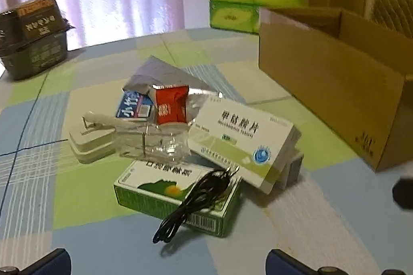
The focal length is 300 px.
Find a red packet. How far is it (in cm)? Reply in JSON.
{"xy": [171, 105], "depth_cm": 38.1}
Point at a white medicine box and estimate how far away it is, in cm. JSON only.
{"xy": [244, 141], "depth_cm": 29.5}
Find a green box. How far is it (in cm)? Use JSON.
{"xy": [176, 199], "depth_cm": 26.9}
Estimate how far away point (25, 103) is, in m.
0.523
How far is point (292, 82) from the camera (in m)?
0.448
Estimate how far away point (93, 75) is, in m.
0.586
